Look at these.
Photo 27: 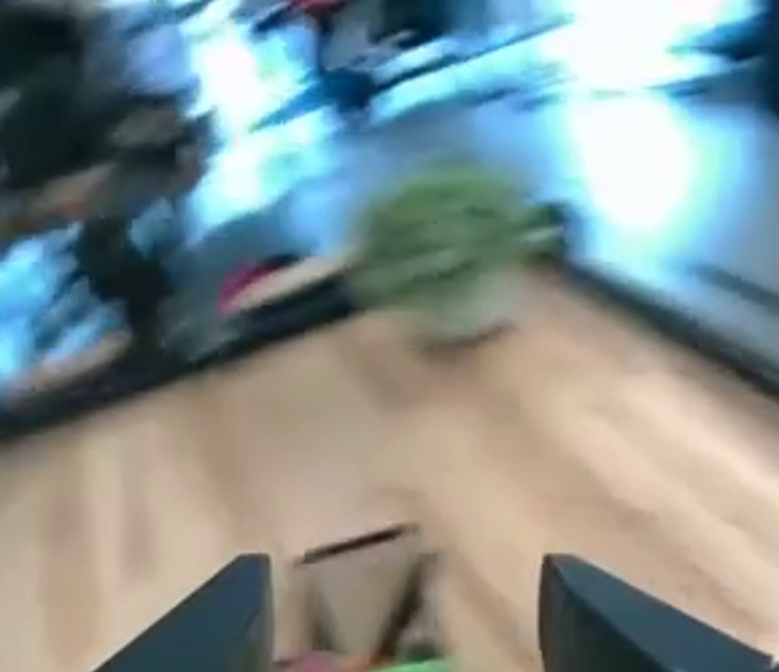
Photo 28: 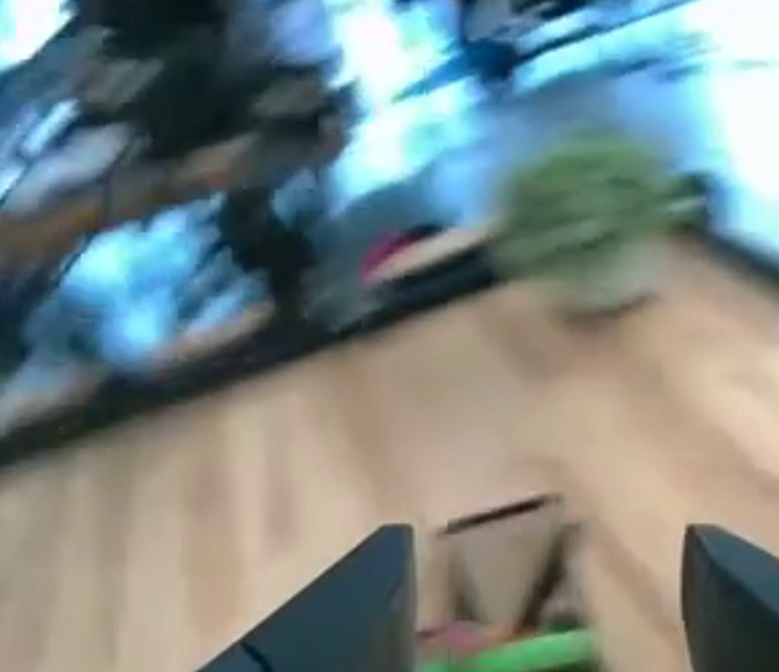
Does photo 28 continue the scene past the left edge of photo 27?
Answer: yes
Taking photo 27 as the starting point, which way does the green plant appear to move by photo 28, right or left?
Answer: right
